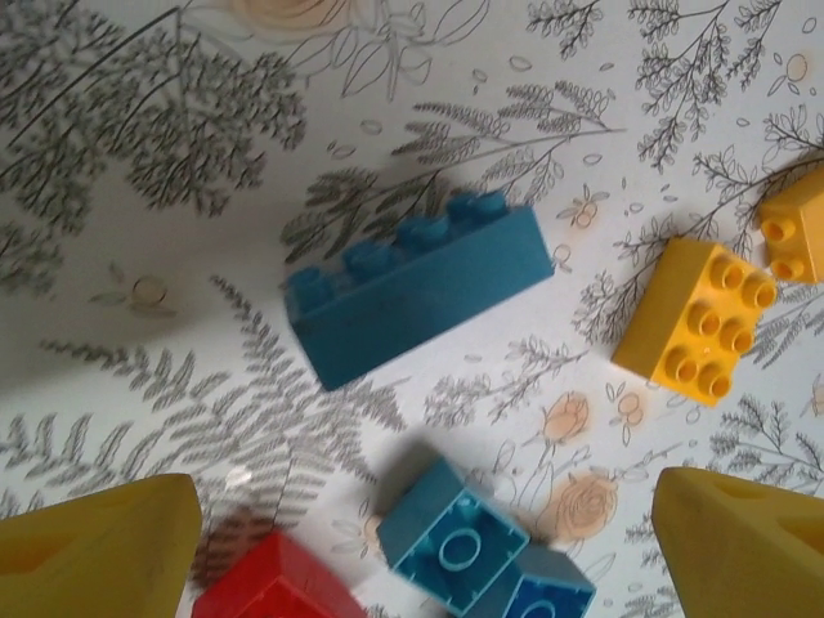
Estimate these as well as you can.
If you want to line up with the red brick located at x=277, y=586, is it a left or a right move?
Hmm, left.
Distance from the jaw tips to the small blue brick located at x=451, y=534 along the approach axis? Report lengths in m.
Roughly 0.033m.
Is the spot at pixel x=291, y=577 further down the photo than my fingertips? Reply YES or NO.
YES.
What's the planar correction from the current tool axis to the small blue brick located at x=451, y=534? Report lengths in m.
Go 0.008m right and 0.050m down.
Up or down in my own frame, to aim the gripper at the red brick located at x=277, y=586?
Shift down.
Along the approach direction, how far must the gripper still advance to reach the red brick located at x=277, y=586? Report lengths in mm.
About 20mm along the axis.
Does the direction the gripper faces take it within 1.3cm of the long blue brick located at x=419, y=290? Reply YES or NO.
NO
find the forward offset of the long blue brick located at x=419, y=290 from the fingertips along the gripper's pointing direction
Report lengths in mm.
37mm forward.
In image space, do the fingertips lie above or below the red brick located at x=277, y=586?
The fingertips appear above the red brick located at x=277, y=586 in the image.
